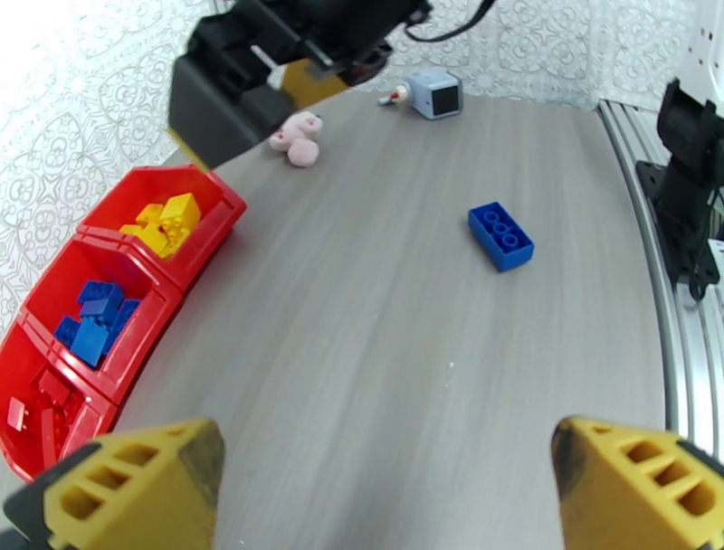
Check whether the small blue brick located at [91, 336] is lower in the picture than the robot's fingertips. No
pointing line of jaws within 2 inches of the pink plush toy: No
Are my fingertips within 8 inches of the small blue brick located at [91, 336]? No
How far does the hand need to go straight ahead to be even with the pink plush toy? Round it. About 17 inches
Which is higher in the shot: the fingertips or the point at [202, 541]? The fingertips
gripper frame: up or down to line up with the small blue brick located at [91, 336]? Down
